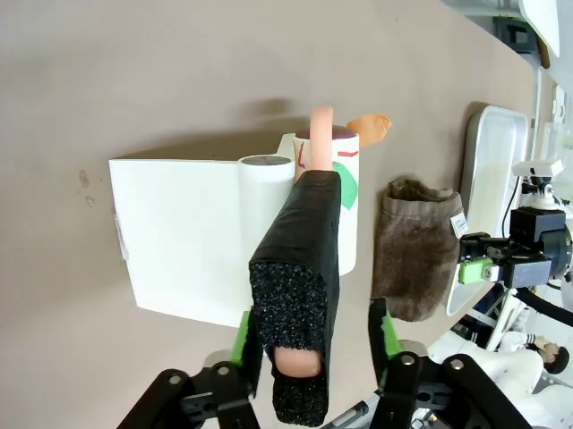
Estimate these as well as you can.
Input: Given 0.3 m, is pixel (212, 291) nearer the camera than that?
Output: Yes
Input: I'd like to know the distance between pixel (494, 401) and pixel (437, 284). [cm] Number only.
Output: 27.6
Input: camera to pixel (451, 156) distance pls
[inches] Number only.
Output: 15.5
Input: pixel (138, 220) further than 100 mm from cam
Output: Yes
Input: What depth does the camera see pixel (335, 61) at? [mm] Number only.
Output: 240
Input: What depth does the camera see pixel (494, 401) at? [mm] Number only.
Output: 69
